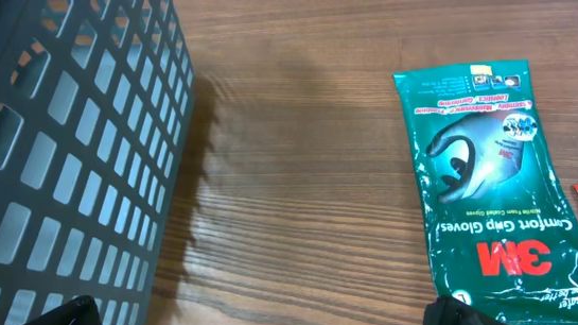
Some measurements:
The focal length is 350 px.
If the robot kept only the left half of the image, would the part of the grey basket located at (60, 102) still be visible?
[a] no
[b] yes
b
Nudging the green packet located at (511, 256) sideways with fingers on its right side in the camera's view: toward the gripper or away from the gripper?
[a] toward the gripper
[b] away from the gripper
a
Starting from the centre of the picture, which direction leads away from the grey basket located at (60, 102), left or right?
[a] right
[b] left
a
